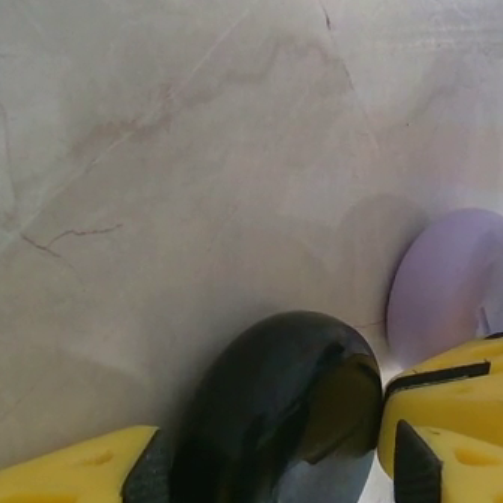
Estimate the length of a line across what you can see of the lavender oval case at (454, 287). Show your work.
Physical size ~ 3.0 cm
Opposite edges: (431, 225), (473, 337)
Apparent size = sqrt((473 - 431)**2 + (337 - 225)**2) = 120 px
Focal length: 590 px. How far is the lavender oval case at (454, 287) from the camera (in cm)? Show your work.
Distance = focal length * physical size / apparent size = 590 * 3.0 / 120 = 14.8 cm
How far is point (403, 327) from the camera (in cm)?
14.7
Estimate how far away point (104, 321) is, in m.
0.086
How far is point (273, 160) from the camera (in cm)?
10.8
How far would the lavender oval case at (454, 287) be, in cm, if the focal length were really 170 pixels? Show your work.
Distance = focal length * physical size / apparent size = 170 * 3.0 / 120 = 4.2 cm
